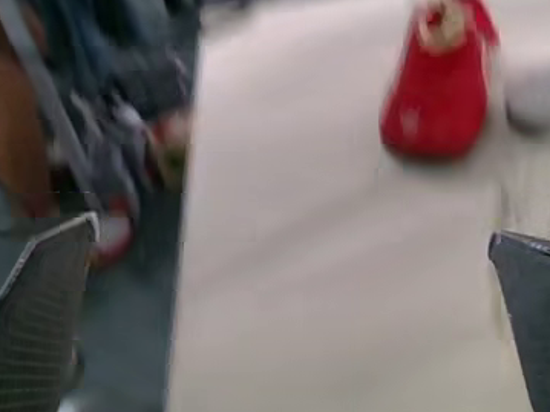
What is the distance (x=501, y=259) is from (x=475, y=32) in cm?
37.3

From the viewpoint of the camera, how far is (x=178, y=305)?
357mm

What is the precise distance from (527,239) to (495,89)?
37.6 cm

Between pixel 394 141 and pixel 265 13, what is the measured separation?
307 millimetres

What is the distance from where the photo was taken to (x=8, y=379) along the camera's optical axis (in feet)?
0.218

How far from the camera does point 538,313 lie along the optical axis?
8.9cm

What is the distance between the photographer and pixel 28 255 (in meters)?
0.073

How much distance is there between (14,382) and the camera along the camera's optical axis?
0.068m

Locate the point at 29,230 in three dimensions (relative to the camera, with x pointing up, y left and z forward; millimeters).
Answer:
(-3, 34, 80)

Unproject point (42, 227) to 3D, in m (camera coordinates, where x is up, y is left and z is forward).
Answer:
(-0.003, 0.033, 0.083)

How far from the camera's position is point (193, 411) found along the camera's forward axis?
11.74 inches

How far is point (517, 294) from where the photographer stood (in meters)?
0.096

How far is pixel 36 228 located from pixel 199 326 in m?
0.266

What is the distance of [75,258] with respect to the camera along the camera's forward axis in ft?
0.298

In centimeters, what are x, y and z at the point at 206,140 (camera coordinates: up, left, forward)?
(5.3, 5.7, 48.4)

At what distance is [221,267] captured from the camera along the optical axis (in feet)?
1.221
